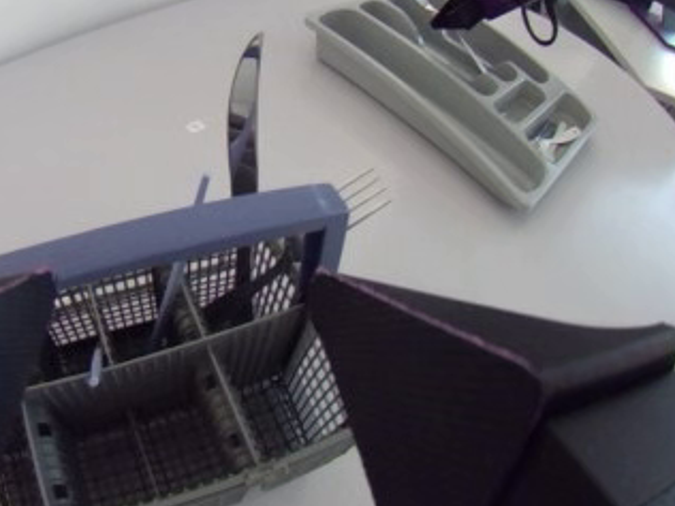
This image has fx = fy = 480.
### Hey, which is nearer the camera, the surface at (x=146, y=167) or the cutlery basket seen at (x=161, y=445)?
cutlery basket seen at (x=161, y=445)

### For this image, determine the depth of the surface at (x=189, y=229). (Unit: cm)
15.3

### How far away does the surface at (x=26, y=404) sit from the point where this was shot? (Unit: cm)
20.1

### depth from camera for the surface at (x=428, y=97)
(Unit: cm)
59.4

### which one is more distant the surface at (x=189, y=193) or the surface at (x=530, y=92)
surface at (x=530, y=92)

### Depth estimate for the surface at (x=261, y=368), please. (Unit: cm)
31.2

